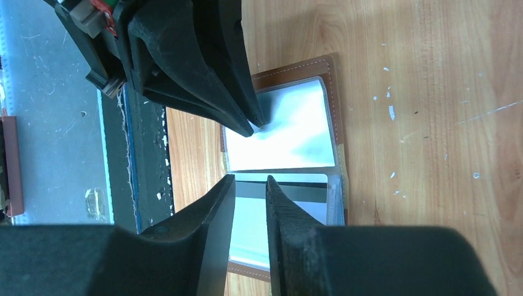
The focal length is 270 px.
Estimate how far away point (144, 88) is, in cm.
15.5
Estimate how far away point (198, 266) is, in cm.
6.7
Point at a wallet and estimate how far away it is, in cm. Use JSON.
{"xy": [293, 150], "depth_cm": 18.5}
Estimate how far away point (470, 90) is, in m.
0.138
